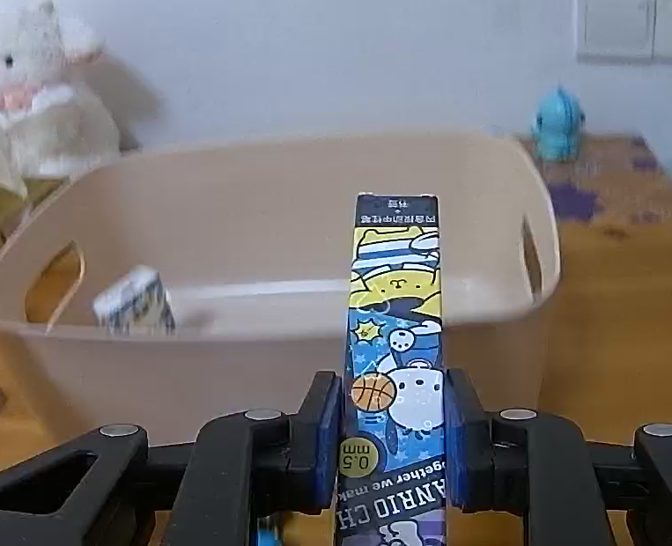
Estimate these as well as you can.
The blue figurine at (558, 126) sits six hundred three millimetres from the camera.
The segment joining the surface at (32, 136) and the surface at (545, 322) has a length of five hundred forty-two millimetres.
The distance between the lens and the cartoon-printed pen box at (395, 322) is one hundred forty-three millimetres.
